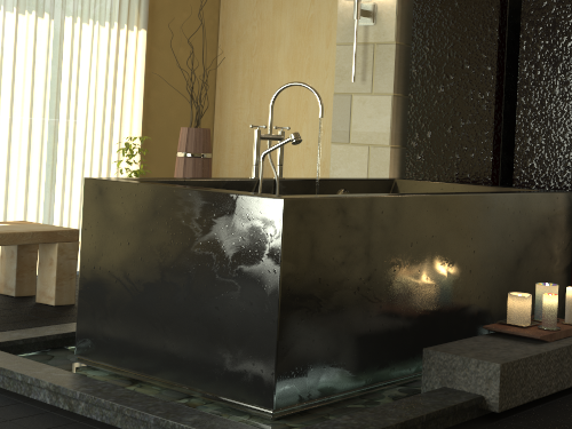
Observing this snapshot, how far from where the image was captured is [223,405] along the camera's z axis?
11.8ft

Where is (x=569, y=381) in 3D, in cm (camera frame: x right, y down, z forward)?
(110, 65, 394)

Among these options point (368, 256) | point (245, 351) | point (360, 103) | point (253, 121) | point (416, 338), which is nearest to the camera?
point (245, 351)

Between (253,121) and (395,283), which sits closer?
(395,283)

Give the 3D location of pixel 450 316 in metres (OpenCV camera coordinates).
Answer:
(0.67, 0.42, 4.16)

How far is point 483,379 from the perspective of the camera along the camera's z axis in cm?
358

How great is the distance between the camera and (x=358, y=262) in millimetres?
3678

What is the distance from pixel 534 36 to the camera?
5.35 metres

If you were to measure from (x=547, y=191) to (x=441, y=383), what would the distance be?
1468 mm

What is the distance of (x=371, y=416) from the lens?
3.26 metres

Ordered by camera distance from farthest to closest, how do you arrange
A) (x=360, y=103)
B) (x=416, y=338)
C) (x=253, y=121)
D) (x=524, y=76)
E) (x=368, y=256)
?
(x=253, y=121), (x=360, y=103), (x=524, y=76), (x=416, y=338), (x=368, y=256)

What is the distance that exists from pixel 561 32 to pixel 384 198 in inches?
80.6

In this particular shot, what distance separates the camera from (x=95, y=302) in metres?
4.03

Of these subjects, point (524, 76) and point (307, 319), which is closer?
point (307, 319)

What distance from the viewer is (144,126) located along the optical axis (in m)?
7.00

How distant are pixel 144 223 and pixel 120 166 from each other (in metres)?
3.07

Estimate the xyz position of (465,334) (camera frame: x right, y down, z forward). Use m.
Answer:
(0.75, 0.50, 4.26)

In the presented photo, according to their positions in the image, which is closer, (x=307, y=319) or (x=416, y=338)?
(x=307, y=319)

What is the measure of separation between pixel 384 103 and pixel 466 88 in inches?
22.2

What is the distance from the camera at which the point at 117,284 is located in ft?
12.9

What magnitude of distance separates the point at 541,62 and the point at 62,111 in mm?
3004

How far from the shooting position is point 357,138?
20.2ft

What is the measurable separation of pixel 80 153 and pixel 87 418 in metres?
3.37
